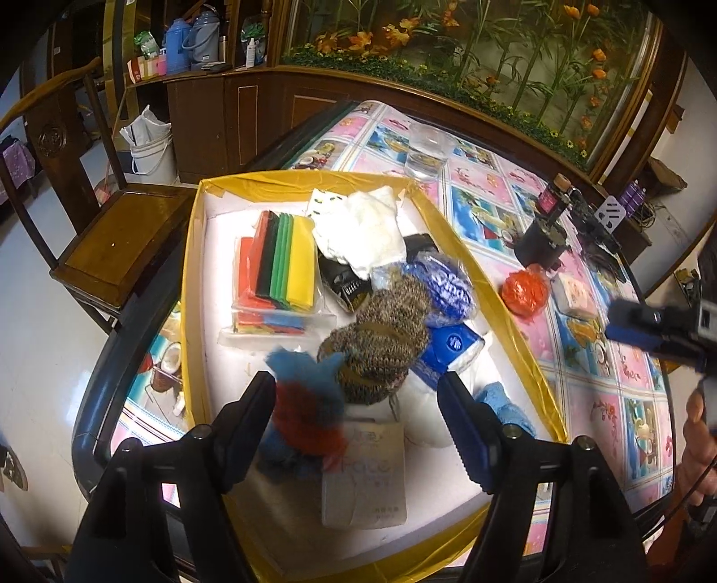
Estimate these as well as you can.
* **nearer the camera, the yellow-rimmed box at <192, 287> or the surface at <246, 139>:** yellow-rimmed box at <192, 287>
* **the white cloth at <363, 229> depth estimate (millimeters):** 191
* **3D dist the yellow-rimmed box at <192, 287> to the white cloth at <363, 229> (millimeters):** 126
* **distance between the blue towel at <503, 403> and the surface at <467, 449> (millimeters):** 105
